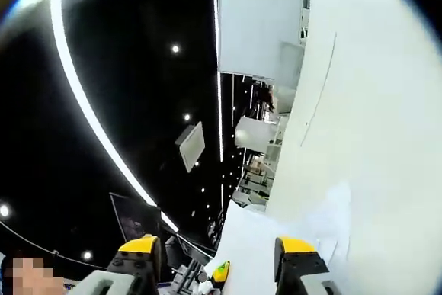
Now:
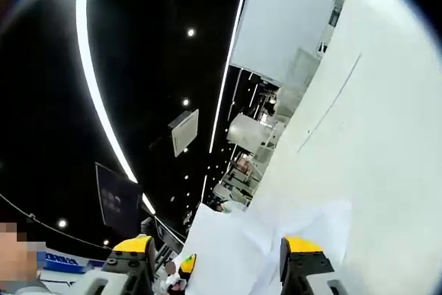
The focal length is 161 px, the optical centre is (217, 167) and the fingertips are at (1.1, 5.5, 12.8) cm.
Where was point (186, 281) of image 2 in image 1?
[220, 290]
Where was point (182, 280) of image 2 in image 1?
[215, 290]
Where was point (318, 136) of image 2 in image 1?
[315, 126]
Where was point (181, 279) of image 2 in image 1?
[215, 288]
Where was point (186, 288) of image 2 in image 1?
out of view
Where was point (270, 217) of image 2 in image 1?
[287, 213]
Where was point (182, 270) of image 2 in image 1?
[215, 279]
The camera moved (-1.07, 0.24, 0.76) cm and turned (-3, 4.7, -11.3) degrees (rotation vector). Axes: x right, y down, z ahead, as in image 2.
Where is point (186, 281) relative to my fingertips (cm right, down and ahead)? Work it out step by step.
Match in image 1: (220, 290)
Lens distortion: too large to triangulate
Depth ~ 27.6 cm
Right of the camera ~ -6.6 cm
Down from the camera ~ 24.4 cm
Offset = (right, down, depth) - fingertips = (-6.6, 24.4, 27.6) - (1.1, 5.5, 12.8) = (-7.7, 18.9, 14.8) cm
If I closed now, would that point be between the fingertips? no
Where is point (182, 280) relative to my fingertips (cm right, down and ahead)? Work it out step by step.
Match in image 1: (215, 290)
Lens distortion: too large to triangulate
Depth ~ 28.1 cm
Right of the camera ~ -7.5 cm
Down from the camera ~ 24.7 cm
Offset = (right, down, depth) - fingertips = (-7.5, 24.7, 28.1) - (1.1, 5.5, 12.8) = (-8.6, 19.2, 15.3) cm
If I closed now, would that point be between the fingertips? no
